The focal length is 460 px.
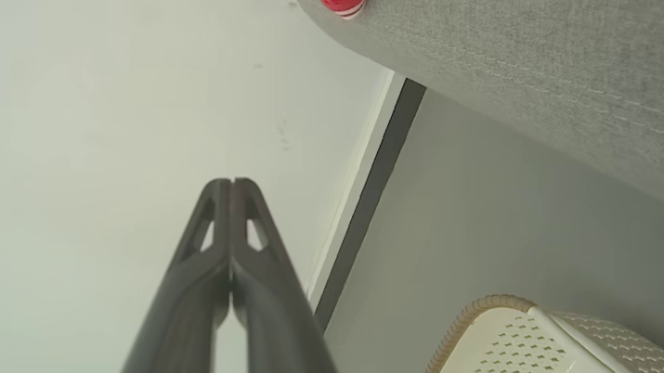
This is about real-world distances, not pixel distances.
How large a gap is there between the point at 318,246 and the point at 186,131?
331mm

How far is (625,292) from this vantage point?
482 mm

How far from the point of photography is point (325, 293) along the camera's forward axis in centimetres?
88.6

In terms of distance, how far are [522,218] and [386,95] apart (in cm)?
26.4

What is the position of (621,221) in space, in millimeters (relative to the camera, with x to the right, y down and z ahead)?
(280, 34, 488)

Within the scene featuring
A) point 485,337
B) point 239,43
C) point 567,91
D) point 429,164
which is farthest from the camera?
point 429,164

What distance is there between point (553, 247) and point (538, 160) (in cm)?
10.1

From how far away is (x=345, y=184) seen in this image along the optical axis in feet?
2.573

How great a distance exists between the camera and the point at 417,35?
0.271 metres

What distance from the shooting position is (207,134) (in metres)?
0.652

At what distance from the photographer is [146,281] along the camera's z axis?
2.424 feet

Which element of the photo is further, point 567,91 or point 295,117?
point 295,117

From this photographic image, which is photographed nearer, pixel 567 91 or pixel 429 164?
pixel 567 91

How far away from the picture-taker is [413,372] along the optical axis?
0.715 metres

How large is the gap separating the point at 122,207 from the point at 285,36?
14.08 inches

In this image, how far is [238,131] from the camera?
668 millimetres

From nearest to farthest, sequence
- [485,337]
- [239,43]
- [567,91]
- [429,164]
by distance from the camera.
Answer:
[567,91] < [485,337] < [239,43] < [429,164]

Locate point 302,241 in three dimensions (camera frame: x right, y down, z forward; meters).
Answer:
(-0.055, 0.100, 0.813)

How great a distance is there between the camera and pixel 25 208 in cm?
60.3

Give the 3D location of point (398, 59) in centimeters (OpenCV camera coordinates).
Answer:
(4.5, -8.9, 32.7)

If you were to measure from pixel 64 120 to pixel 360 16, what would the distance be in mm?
457

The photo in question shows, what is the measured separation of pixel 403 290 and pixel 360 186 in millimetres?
182

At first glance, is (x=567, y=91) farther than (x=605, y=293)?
No
